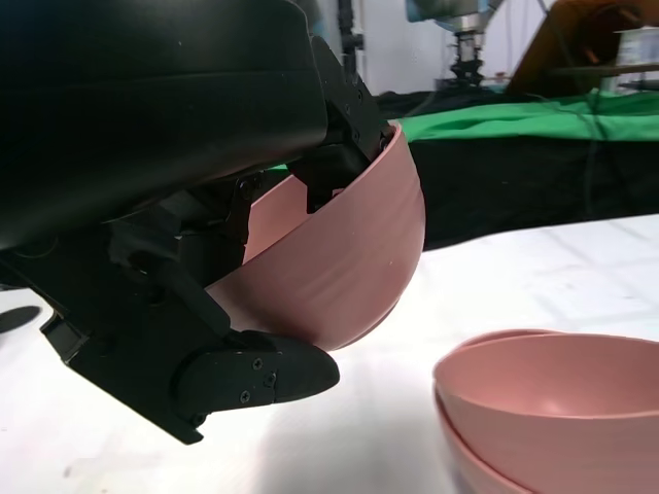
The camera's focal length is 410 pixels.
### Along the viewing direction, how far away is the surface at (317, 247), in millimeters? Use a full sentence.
Looking through the camera, the surface at (317, 247) is about 115 millimeters away.

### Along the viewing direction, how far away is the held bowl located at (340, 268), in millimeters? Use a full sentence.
Looking through the camera, the held bowl located at (340, 268) is about 122 millimeters away.

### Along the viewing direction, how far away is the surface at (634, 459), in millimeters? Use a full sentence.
Looking through the camera, the surface at (634, 459) is about 140 millimeters away.

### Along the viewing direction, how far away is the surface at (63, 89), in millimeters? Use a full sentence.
Looking through the camera, the surface at (63, 89) is about 53 millimeters away.

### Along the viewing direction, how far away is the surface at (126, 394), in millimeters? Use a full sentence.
Looking through the camera, the surface at (126, 394) is about 85 millimeters away.

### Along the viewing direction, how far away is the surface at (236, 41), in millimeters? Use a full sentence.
Looking through the camera, the surface at (236, 41) is about 71 millimeters away.

